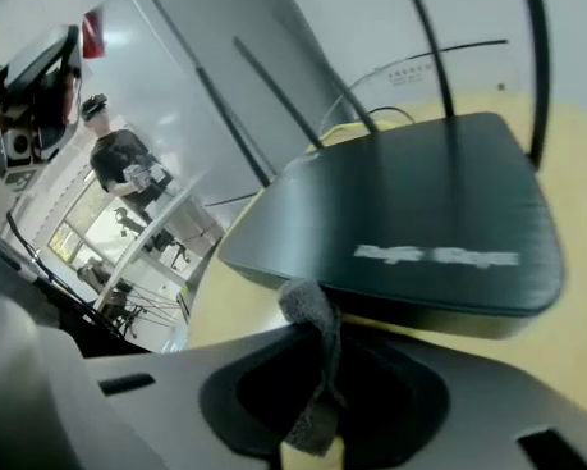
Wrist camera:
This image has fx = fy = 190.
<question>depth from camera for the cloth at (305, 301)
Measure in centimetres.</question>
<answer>10.2 cm</answer>
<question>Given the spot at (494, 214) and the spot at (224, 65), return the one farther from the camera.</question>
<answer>The spot at (224, 65)</answer>
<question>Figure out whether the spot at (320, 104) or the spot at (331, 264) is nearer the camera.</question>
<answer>The spot at (331, 264)</answer>
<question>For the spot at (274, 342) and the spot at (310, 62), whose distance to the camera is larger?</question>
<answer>The spot at (310, 62)</answer>
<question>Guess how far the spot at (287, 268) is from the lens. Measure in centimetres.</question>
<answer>12.1 cm</answer>
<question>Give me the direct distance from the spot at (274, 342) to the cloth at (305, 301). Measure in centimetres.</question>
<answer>3.0 cm</answer>
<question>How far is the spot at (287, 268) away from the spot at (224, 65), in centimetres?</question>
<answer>48.5 cm</answer>
